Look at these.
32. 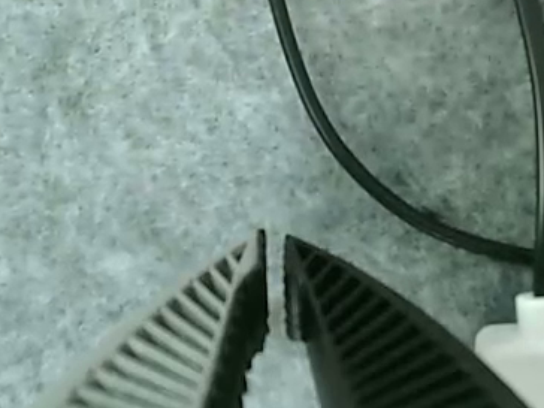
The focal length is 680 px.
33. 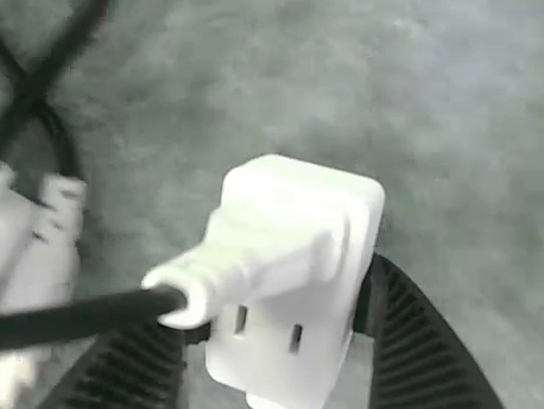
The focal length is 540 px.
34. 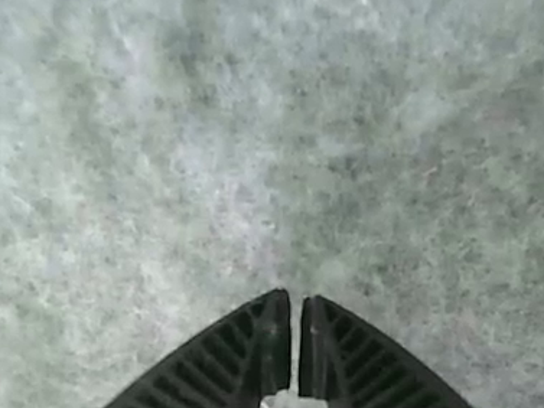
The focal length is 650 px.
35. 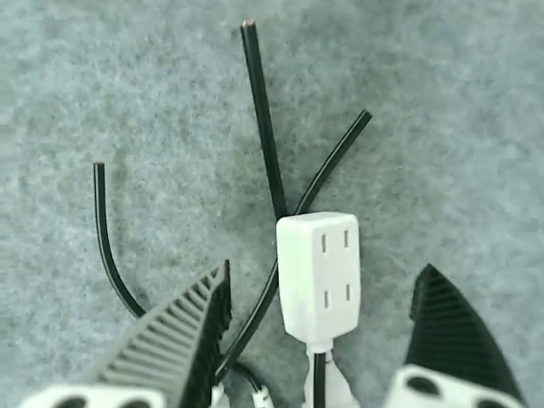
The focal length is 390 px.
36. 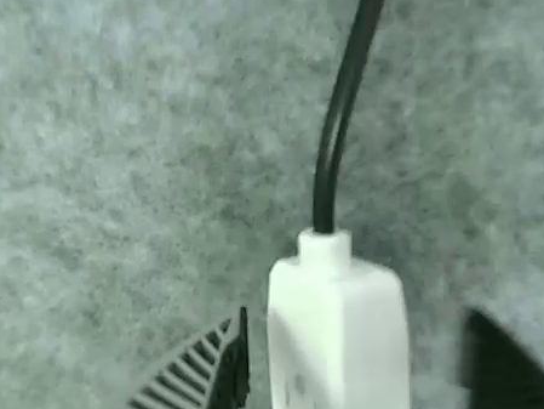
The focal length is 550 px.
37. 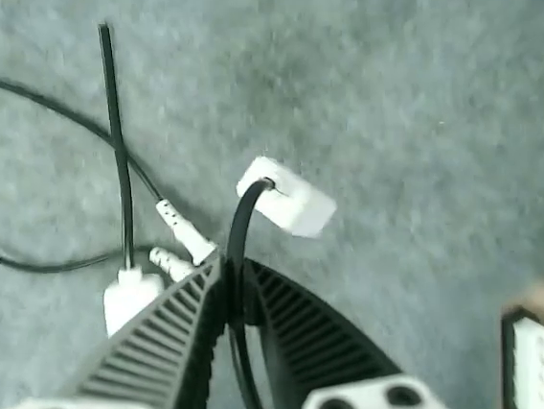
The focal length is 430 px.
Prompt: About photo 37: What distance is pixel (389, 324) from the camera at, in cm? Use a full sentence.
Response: Pixel (389, 324) appears at a camera distance of 24.5 centimetres.

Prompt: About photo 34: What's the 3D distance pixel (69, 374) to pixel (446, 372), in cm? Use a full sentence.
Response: The actual distance between pixel (69, 374) and pixel (446, 372) is close to 7.8 centimetres.

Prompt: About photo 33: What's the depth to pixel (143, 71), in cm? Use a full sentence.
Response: From the lens, pixel (143, 71) is about 13.7 centimetres away.

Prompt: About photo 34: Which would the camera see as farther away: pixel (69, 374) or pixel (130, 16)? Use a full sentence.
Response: Out of pixel (69, 374) and pixel (130, 16), the one further from the camera is pixel (69, 374).

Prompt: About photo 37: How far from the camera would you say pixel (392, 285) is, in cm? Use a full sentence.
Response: The camera depth at pixel (392, 285) is 24.1 centimetres.

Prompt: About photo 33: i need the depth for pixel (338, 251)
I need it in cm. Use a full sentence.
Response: The distance between the camera and pixel (338, 251) comes out to 11.1 centimetres.

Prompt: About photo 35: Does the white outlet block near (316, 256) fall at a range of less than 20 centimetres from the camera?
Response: yes

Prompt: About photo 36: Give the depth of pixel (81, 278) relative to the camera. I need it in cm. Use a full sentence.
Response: As far as I can tell, pixel (81, 278) is 12.0 centimetres from the camera.

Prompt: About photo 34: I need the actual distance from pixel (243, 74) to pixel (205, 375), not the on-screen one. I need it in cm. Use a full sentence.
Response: Pixel (243, 74) and pixel (205, 375) are 5.3 centimetres apart.

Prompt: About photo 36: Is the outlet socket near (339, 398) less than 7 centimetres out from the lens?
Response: no

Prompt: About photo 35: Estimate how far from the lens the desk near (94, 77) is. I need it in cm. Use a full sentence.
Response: The distance from the camera to the desk near (94, 77) is 14.2 centimetres.

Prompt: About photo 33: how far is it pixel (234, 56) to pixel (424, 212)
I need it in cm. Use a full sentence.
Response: Pixel (234, 56) and pixel (424, 212) sit about 6.5 centimetres from each other.

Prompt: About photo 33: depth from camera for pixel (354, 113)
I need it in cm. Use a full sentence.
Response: The depth of pixel (354, 113) is 13.9 centimetres.

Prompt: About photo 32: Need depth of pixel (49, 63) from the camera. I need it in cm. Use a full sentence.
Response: The range from the camera to pixel (49, 63) is 15.0 centimetres.

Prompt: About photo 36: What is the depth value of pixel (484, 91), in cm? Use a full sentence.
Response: The depth of pixel (484, 91) is 10.6 centimetres.

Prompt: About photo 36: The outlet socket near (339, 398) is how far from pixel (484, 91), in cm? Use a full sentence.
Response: Pixel (484, 91) and the outlet socket near (339, 398) sit about 6.4 centimetres from each other.

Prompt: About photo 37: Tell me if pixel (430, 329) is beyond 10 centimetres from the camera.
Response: yes

